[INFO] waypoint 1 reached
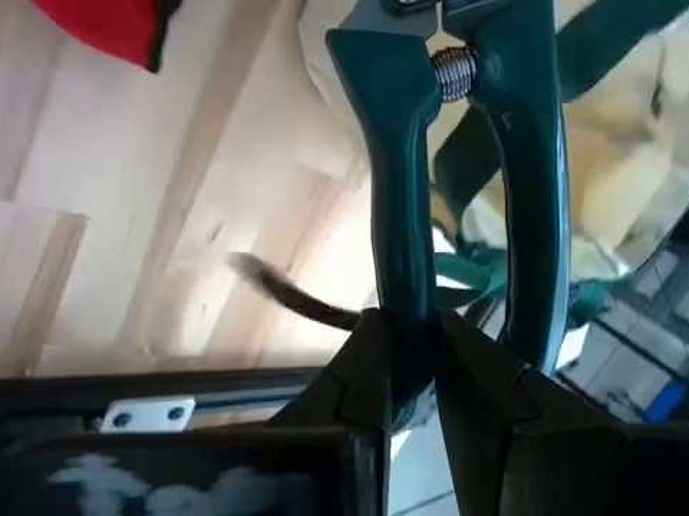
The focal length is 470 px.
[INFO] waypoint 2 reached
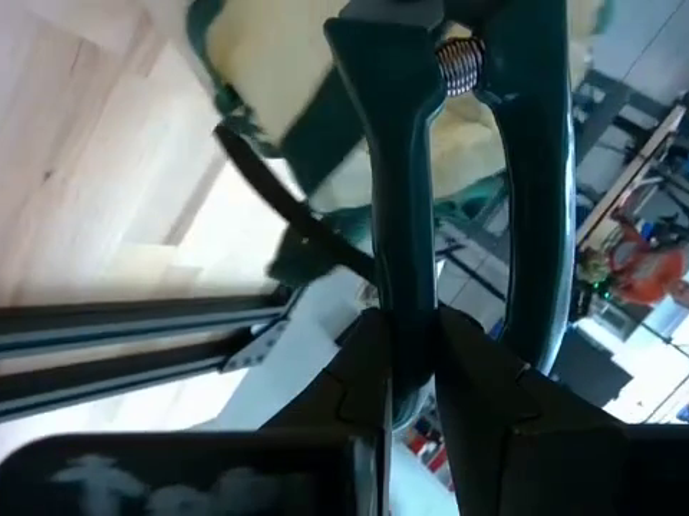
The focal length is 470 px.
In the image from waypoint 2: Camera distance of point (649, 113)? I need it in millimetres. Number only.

2493

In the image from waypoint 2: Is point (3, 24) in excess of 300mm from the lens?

No

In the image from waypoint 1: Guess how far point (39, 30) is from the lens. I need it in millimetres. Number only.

176

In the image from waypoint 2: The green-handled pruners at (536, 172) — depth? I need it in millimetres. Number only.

100

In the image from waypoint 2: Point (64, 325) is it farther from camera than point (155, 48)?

Yes

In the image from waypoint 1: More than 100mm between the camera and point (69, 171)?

Yes

